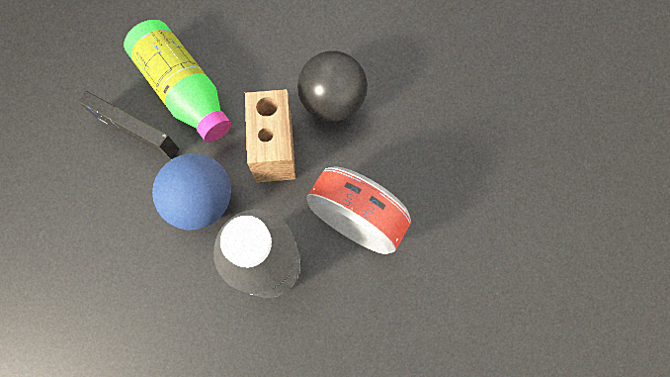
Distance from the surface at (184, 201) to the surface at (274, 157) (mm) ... 81
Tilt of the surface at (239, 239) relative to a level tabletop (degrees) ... 0
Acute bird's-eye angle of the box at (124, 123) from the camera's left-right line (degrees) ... 28
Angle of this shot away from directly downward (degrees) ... 15
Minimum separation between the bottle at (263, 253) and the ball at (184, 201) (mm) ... 27
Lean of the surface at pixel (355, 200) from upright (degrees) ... 85
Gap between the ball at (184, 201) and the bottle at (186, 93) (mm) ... 18
